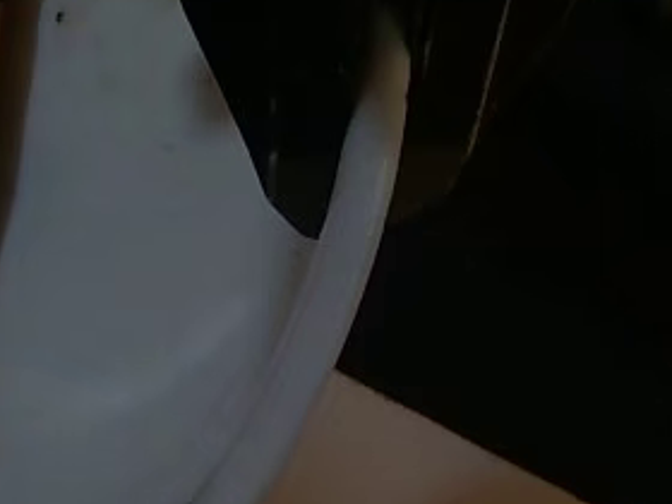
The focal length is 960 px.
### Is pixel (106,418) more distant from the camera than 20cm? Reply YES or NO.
NO

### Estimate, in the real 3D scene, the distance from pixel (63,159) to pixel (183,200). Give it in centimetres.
2.4cm

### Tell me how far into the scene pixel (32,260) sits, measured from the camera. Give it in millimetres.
137mm

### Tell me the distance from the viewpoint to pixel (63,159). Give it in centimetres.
13.8cm

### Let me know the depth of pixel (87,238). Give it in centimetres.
13.3cm

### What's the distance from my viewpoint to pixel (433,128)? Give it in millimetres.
78mm

